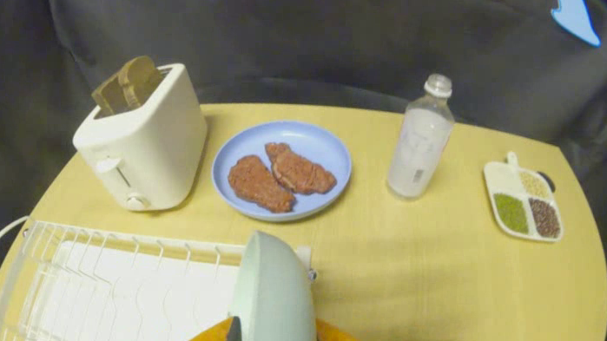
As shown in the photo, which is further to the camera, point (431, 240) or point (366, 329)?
point (431, 240)

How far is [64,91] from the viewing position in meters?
0.604

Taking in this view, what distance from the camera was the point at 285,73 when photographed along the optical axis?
0.678 metres

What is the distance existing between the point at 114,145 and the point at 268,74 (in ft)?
1.570

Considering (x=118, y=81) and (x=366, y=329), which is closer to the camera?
(x=366, y=329)

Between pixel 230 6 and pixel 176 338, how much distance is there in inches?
28.40

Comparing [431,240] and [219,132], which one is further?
[219,132]

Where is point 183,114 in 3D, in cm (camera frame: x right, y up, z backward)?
(-18.6, 10.7, -41.8)

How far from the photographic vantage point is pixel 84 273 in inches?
11.37

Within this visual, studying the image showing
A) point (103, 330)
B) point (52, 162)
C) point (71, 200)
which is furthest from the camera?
point (52, 162)

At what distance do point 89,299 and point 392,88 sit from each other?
29.88 inches

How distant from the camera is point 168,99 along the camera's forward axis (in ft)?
1.224

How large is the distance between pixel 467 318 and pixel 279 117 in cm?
50.4

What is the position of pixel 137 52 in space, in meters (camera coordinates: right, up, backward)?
(-0.445, 0.405, -0.640)

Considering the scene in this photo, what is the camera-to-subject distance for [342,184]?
1.264 feet

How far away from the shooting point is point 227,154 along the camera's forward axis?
457 millimetres

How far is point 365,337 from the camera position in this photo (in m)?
0.247

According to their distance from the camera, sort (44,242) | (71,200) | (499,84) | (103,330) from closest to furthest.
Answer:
(103,330), (44,242), (71,200), (499,84)

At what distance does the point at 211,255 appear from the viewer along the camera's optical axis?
0.321 metres

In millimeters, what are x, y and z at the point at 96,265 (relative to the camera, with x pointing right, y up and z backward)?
(-292, -145, -303)

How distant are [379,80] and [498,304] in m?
0.576

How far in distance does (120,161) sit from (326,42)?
0.513 meters

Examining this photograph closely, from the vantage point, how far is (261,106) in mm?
598
